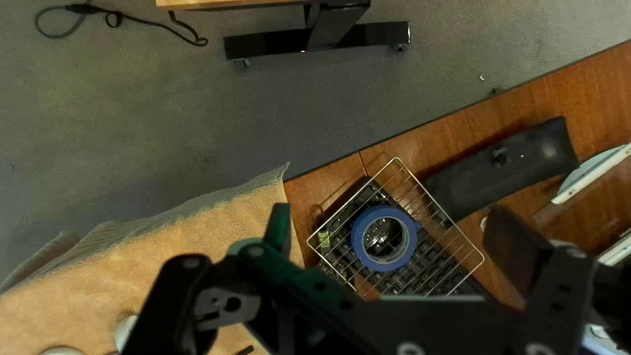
Looking at point (282, 16) and point (127, 287), the one further back is point (282, 16).
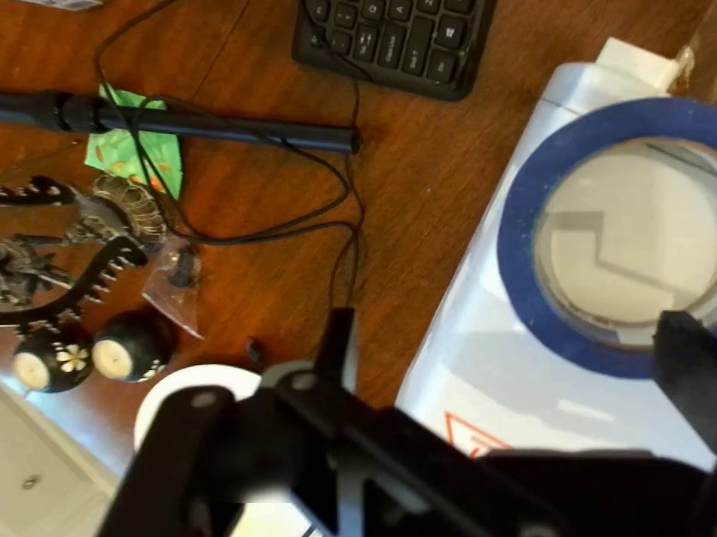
Looking at the tape at pixel (522, 245) and the white casing at pixel (485, 380), the one further back is the white casing.
